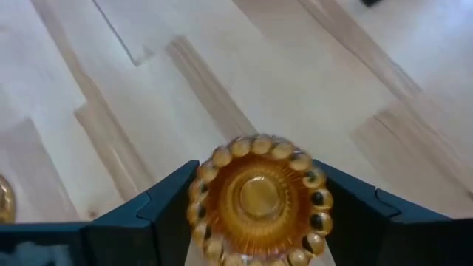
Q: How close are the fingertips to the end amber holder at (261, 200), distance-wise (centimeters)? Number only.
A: 2.2
